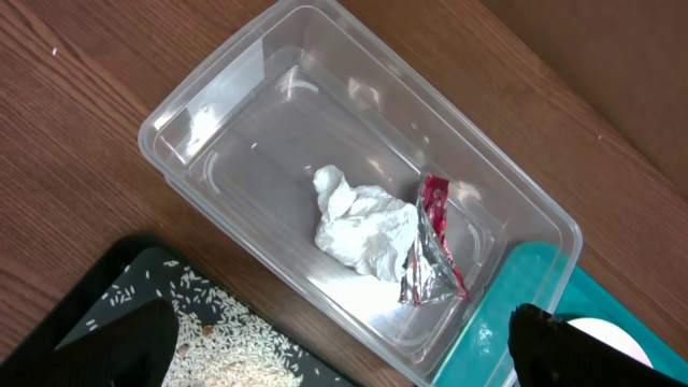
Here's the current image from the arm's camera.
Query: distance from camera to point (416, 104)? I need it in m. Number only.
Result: 0.31
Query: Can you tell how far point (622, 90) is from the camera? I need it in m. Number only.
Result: 0.42
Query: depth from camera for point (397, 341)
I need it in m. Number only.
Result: 0.34
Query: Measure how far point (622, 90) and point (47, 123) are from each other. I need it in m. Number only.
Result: 0.62
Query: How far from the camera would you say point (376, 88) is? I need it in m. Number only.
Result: 0.33
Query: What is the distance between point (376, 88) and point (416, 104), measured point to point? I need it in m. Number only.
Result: 0.04
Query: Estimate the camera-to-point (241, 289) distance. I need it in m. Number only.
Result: 0.32
